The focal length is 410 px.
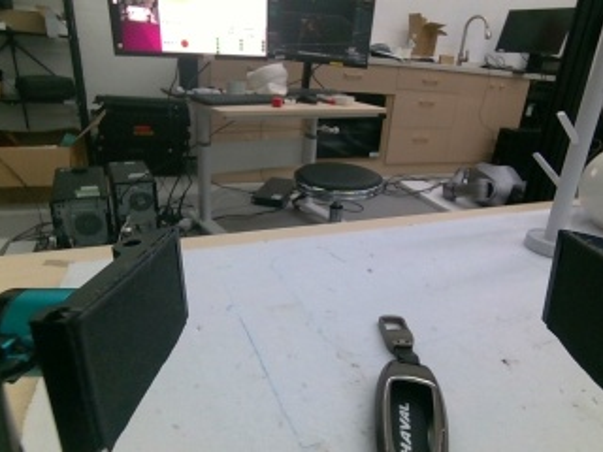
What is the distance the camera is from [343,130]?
9.820 ft

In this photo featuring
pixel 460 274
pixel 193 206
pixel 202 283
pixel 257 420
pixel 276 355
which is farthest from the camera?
pixel 193 206

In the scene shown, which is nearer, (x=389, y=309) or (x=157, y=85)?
(x=389, y=309)

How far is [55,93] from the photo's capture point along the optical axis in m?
2.545

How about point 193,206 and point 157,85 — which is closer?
point 193,206

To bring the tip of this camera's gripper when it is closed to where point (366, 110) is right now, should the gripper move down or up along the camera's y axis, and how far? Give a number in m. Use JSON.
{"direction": "up", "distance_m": 0.482}

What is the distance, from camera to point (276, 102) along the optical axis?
1556 mm

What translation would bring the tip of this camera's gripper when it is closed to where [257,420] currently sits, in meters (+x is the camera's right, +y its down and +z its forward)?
(-0.042, 0.107, 0.129)

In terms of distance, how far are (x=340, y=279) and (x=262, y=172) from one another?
2432 millimetres

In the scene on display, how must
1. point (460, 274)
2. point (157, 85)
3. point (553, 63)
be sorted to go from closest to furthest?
point (460, 274) → point (157, 85) → point (553, 63)

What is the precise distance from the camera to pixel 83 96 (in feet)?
8.308

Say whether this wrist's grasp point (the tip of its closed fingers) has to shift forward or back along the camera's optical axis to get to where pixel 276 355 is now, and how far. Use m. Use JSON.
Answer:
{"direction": "forward", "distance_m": 0.182}

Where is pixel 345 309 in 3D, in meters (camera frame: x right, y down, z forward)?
(0.039, 0.072, 0.351)

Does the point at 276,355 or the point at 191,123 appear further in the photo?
the point at 191,123

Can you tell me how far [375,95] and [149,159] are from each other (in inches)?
62.17

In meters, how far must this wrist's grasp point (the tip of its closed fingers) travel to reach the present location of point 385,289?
0.287

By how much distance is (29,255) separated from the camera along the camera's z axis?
17.53 inches

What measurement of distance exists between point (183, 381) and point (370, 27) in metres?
2.005

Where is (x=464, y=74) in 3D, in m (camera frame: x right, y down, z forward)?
(1.207, -1.123, 2.951)

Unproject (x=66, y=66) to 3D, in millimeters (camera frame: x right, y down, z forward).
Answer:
(-1510, -1029, 2713)

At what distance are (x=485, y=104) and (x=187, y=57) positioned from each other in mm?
2417

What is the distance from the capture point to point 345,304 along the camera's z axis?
1.179 feet

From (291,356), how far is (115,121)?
8.464 ft

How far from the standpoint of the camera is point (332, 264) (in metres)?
0.427

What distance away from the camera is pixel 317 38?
1891 millimetres

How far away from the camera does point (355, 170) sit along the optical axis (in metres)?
1.540

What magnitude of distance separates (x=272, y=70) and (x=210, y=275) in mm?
1608
